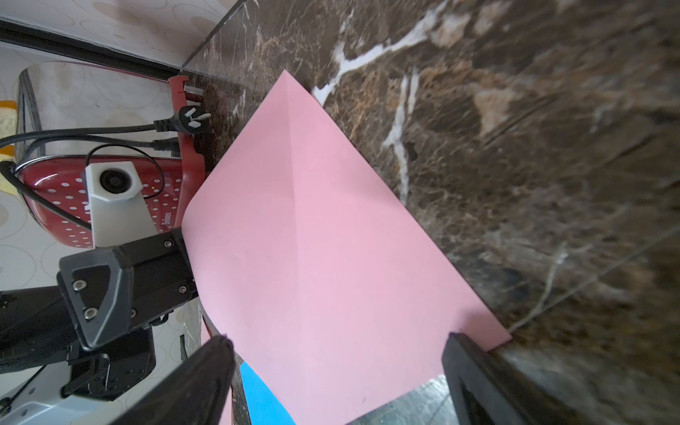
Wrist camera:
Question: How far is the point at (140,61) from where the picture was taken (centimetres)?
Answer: Approximately 54.6 centimetres

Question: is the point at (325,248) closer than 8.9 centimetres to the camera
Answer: No

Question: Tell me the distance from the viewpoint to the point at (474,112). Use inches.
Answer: Approximately 3.5 inches

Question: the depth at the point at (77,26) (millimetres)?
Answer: Approximately 428 millimetres

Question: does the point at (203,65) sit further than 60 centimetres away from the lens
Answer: No

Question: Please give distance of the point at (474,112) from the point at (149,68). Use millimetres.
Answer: Approximately 742 millimetres

